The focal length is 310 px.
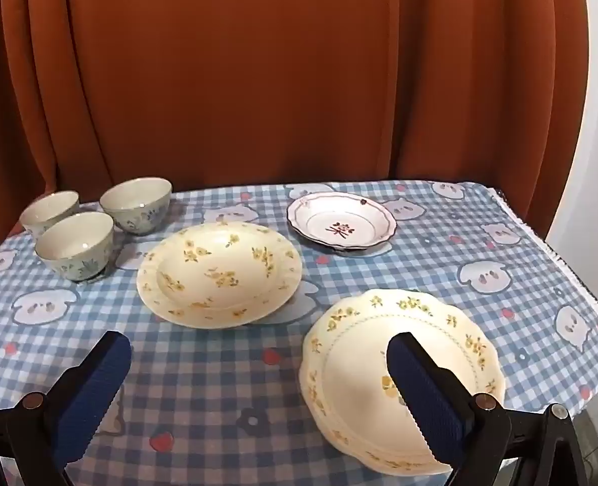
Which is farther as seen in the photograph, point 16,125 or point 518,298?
point 16,125

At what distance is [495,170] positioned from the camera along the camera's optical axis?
70.4cm

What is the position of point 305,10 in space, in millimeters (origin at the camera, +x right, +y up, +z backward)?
(27, 413, -438)

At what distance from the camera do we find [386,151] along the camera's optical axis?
0.642m

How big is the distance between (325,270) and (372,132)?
1.124 feet

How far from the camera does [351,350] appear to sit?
0.307m

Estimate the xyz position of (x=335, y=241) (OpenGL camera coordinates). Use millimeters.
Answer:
(57, 3, -482)

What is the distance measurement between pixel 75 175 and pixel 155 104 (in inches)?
9.22

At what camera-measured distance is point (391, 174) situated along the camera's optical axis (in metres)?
0.701

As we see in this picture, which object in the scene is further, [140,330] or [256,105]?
[256,105]

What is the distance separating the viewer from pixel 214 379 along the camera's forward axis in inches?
10.90

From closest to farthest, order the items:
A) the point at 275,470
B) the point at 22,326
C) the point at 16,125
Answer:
1. the point at 275,470
2. the point at 22,326
3. the point at 16,125

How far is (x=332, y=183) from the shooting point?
0.658m

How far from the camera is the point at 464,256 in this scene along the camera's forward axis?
479mm

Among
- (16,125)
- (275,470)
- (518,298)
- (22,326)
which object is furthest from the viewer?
(16,125)

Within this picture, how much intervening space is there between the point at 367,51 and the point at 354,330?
1.618 feet

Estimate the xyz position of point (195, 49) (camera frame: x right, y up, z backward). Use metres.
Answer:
(-0.171, 0.344, -0.446)

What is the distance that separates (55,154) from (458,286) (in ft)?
2.512

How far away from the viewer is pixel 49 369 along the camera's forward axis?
24.2cm

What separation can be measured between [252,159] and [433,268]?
0.399m

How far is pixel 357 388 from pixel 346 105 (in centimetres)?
50.5

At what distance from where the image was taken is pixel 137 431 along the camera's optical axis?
0.709 ft

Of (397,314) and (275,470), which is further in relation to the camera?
(397,314)
